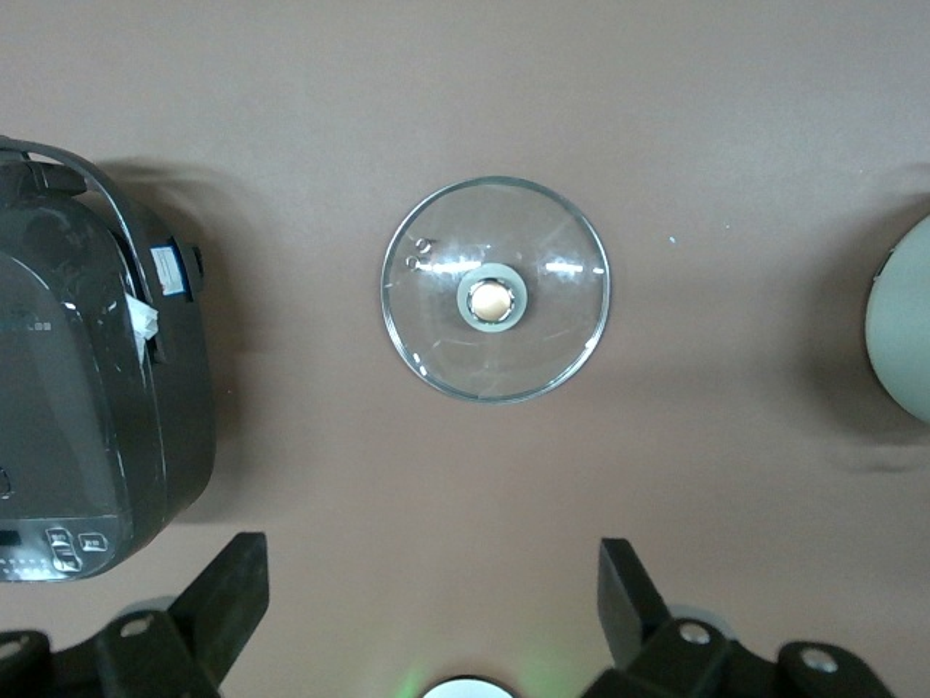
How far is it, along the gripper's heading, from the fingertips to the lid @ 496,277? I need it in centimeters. 40.5 centimeters ahead.
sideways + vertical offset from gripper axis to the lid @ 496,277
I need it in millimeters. To center the lid @ 496,277 on the tool axis, the gripper moves 36 millimeters to the right and 105 millimeters up.
